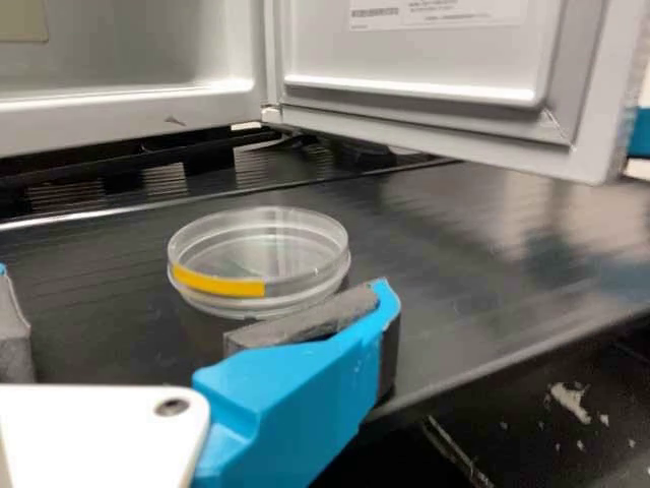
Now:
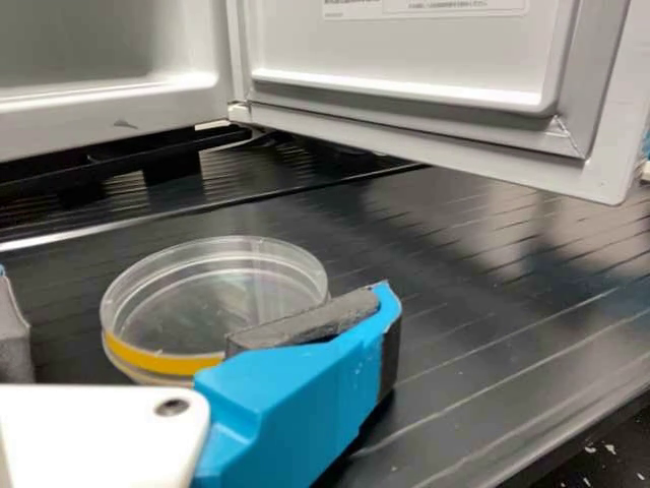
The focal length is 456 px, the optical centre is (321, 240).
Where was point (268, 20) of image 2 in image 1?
[300, 32]
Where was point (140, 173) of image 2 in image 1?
[180, 165]
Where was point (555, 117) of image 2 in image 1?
[545, 110]
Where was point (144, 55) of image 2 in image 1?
[189, 63]
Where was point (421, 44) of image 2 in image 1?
[432, 49]
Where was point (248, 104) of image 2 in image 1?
[280, 107]
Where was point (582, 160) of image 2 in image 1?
[568, 146]
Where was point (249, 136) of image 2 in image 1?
[279, 137]
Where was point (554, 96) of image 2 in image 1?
[544, 91]
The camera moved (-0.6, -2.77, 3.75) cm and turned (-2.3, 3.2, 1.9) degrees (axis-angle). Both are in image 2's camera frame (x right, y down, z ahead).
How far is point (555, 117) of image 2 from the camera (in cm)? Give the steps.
In image 1: (545, 110)
Lens distortion: small
With the camera's turn undone = (545, 110) rotated by (2.3, -3.2, -1.9) degrees = (512, 87)
Shift in x = 512 - 555 = -43 px
Pixels from centre = 512 - 321 = 191 px
Depth = (focal length * move right - pixels from centre * move ahead) / shift = (456 * (-0.6) - 191 * 3.75) / (-43) = (-273.6 - 716.25) / (-43) = -989.85 / (-43) = 23.0 cm
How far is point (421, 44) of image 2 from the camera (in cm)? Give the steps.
In image 1: (432, 49)
Lens distortion: small
With the camera's turn undone = (432, 49) rotated by (2.3, -3.2, -1.9) degrees = (400, 26)
Shift in x = 400 - 421 = -21 px
Pixels from centre = 400 - 321 = 79 px
Depth = (focal length * move right - pixels from centre * move ahead) / shift = (456 * (-0.6) - 79 * 3.75) / (-21) = (-273.6 - 296.25) / (-21) = -569.85 / (-21) = 27.1 cm
